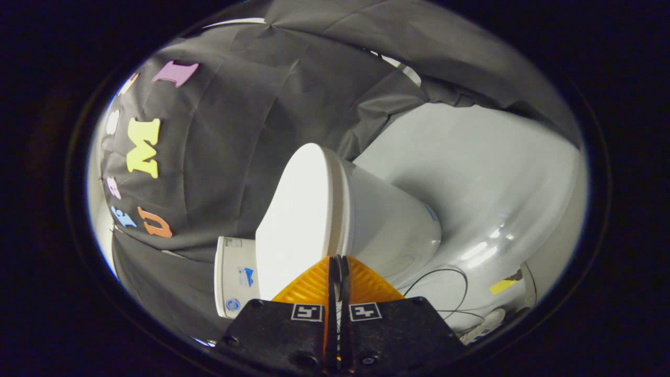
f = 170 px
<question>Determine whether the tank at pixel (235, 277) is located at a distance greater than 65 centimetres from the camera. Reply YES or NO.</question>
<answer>NO</answer>
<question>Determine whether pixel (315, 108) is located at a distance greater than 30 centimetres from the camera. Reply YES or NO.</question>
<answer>YES</answer>
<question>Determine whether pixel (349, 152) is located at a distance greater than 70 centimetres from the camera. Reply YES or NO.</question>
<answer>YES</answer>
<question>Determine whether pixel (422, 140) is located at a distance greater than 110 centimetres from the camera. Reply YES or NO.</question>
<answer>NO</answer>
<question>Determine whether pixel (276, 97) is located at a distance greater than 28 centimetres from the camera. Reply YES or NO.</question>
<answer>YES</answer>
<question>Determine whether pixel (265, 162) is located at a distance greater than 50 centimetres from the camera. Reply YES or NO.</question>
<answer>YES</answer>
